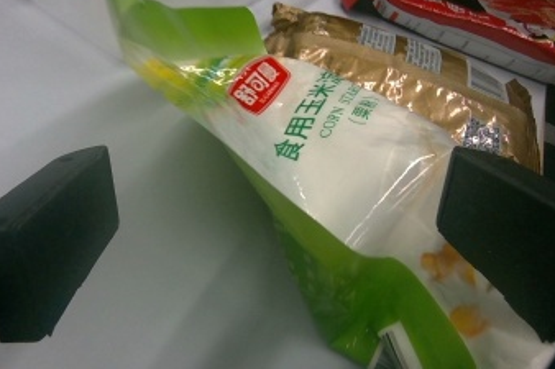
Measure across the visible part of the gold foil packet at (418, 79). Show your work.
True span ≈ 19.0 cm
Edges: (273, 11), (535, 134)
Apparent span = sqrt((535 - 273)^2 + (134 - 11)^2) = 289 px
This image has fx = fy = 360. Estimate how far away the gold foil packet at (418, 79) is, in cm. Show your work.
Depth = focal length * true span / apparent span = 360 * 19.0 / 289 = 23.7 cm
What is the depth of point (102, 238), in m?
0.087
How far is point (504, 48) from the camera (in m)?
0.289
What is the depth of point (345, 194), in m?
0.124
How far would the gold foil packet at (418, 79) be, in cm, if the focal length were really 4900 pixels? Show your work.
Depth = focal length * true span / apparent span = 4900 * 19.0 / 289 = 322.1 cm
